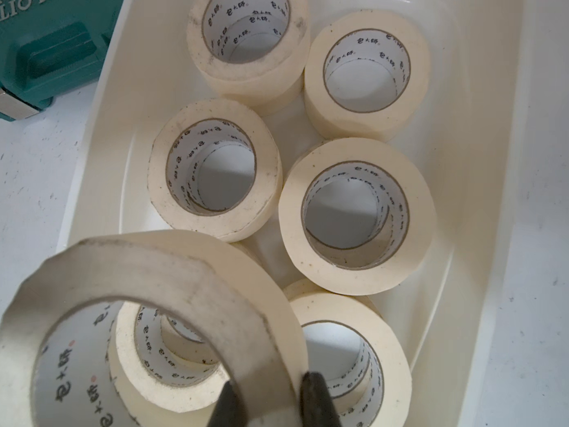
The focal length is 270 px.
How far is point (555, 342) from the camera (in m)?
0.248
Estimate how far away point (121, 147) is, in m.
0.280
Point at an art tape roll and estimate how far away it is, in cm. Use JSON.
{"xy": [368, 36], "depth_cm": 27.1}
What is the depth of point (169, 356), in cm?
24.7
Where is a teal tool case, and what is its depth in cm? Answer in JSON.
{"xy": [31, 46], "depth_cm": 31.1}
